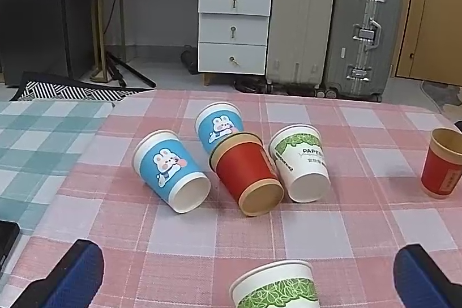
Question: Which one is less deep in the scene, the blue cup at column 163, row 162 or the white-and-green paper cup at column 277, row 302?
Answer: The white-and-green paper cup.

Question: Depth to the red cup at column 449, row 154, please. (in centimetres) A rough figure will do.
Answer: 42 centimetres.

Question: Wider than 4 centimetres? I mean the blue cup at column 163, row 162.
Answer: Yes.

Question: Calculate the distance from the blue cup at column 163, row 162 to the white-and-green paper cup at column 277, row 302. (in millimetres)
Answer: 223 millimetres.

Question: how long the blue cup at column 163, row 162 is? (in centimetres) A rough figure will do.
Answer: 11 centimetres.

